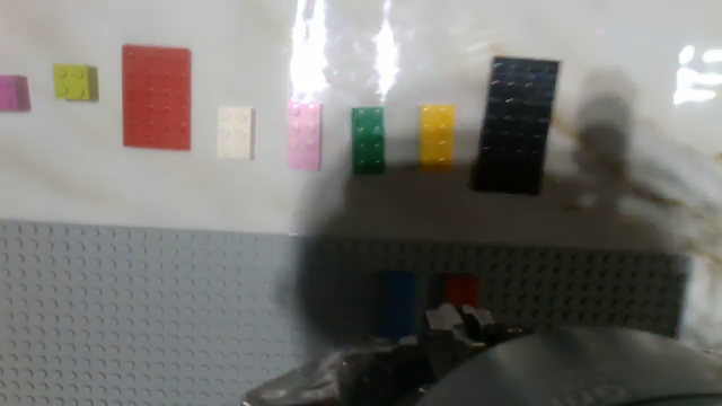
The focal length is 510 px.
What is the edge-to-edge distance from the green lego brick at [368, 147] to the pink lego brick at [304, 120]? 1.9 cm
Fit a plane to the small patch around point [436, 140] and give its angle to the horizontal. 1 degree
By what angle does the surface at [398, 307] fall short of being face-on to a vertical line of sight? 6 degrees
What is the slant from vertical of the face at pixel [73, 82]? 87 degrees
